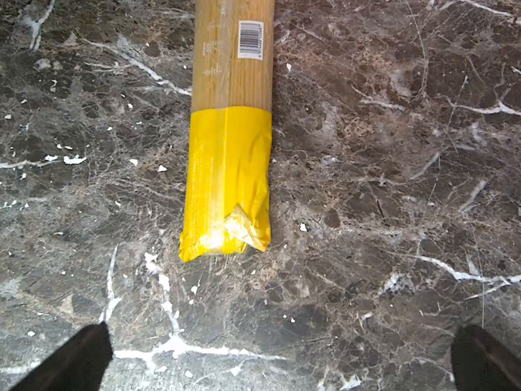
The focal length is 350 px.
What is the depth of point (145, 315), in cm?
31.6
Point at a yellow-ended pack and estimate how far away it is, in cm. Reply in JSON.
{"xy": [226, 209], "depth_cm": 30.2}
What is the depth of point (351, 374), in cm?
31.5
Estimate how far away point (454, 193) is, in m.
0.354
